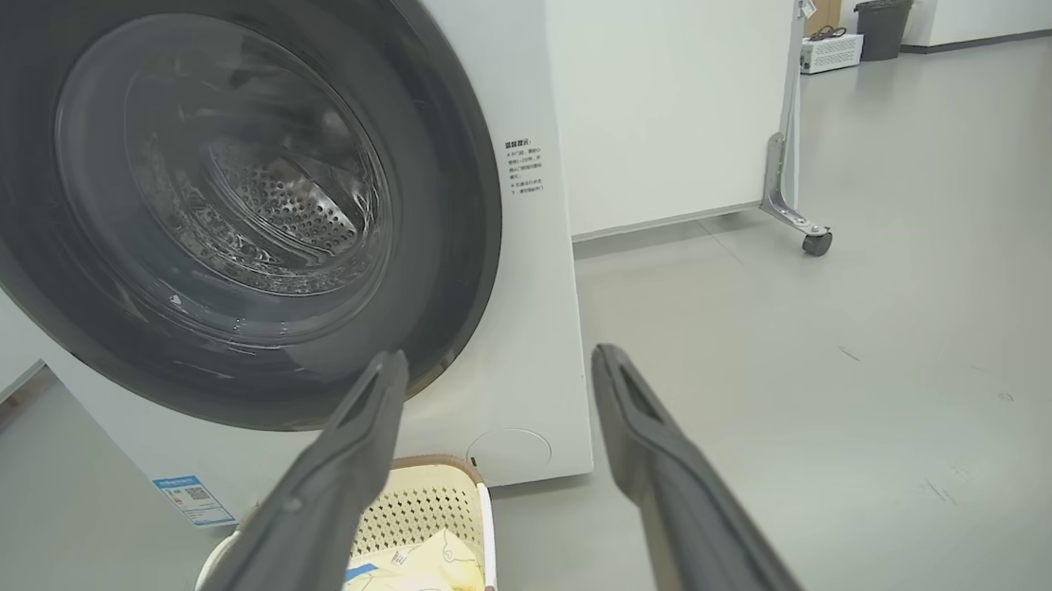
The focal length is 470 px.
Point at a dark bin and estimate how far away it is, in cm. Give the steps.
Location: (886, 11)
Opposite edges: (857, 31), (904, 27)
Size in the image = sqrt((904 - 857)^2 + (31 - 27)^2) = 47 px
Actual size: about 26.4 cm
Depth = focal length * actual size / size in the image = 470 * 26.4 / 47 = 264.0 cm
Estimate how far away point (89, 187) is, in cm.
41.3
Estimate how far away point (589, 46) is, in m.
0.94
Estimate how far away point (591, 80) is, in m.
0.97
